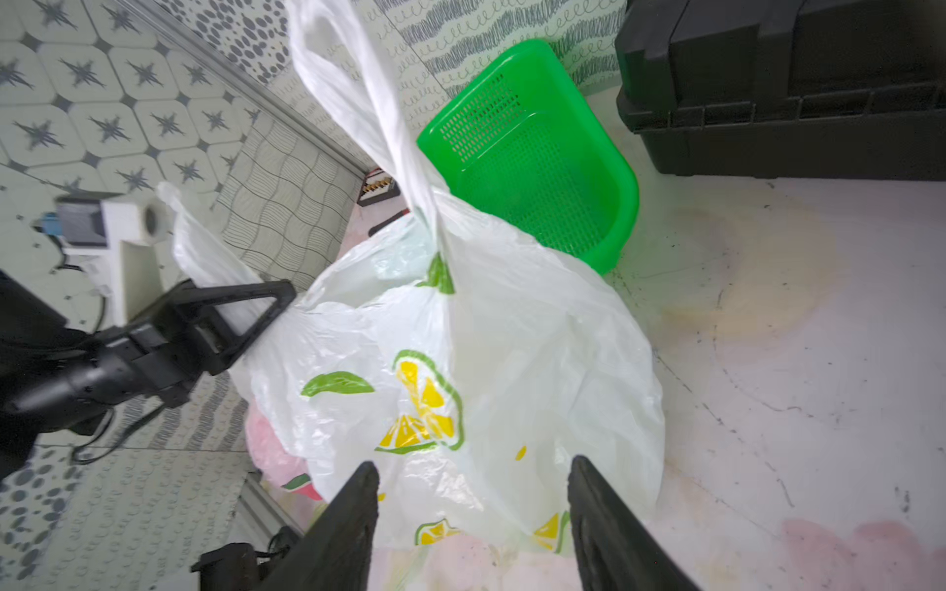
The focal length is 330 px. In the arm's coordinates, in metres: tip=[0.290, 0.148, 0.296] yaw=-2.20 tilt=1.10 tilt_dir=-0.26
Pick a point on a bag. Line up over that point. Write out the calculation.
Bag: pixel (455, 360)
Where the gripper would land: (635, 488)
Gap right in the image ≈ -0.038 m
Gap up in the image ≈ 0.051 m
Image right, in the arm's axes = (cos(yaw), sin(yaw)) = (cos(-2.20), sin(-2.20)) = (-0.589, -0.808)
Image up, in the arm's axes = (-sin(yaw), cos(yaw)) = (0.808, -0.589)
Move = gap right × image right + gap up × image up = -0.038 × (-0.589, -0.808) + 0.051 × (0.808, -0.589) = (0.064, 0.001) m
Goal = tip + move = (0.290, 0.148) + (0.064, 0.001) = (0.354, 0.149) m
Distance to move = √(0.064² + 0.001²) = 0.064 m
Lined up before moving (within 0.02 m)? 0.064 ≥ 0.02, so no
